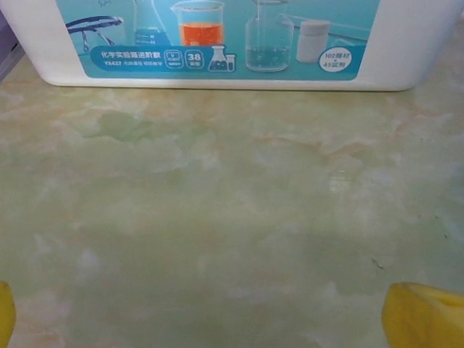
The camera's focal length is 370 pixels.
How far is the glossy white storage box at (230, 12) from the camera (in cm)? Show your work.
Real size ≈ 26.7 cm
Edges: (3, 12), (460, 12)
Size in pixels = 460 − 3 = 457 px
Distance = focal length × real size ÷ size in pixels = 370 × 26.7 ÷ 457 = 21.6 cm
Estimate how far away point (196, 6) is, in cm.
21.0
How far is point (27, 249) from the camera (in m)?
0.19
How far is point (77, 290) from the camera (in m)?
0.17
